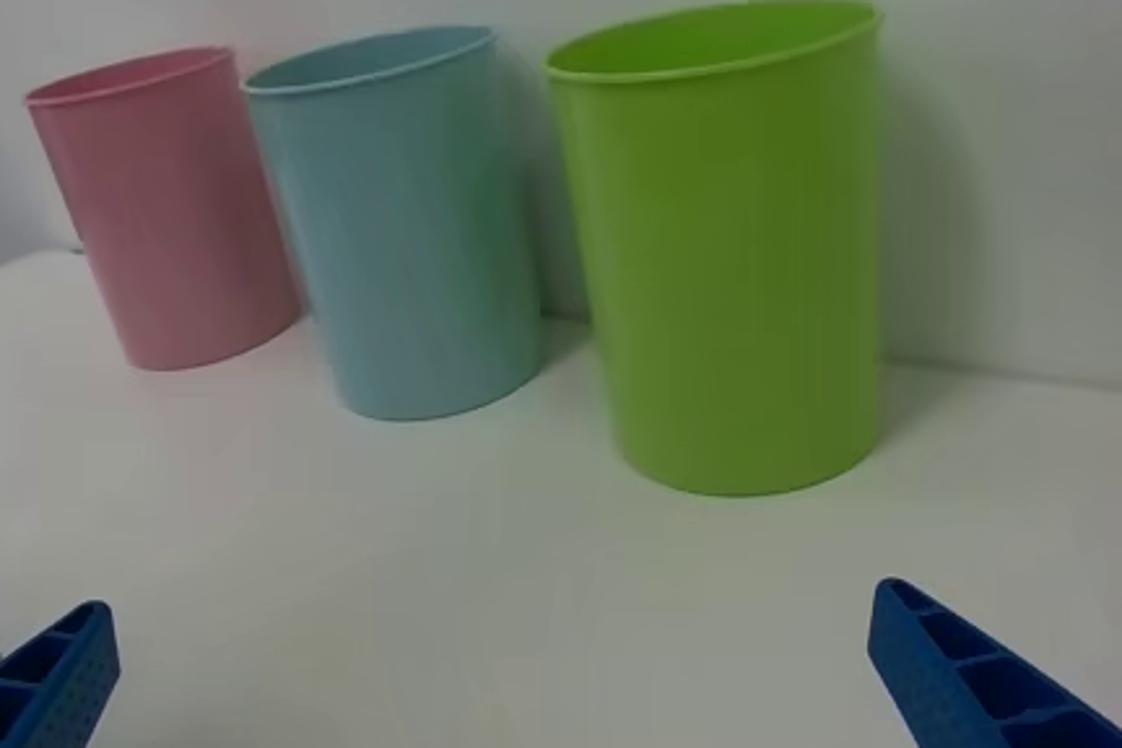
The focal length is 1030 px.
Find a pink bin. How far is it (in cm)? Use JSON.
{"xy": [167, 188], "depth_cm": 75.3}
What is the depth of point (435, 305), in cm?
63.0
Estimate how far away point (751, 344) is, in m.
0.486
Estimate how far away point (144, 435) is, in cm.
71.8
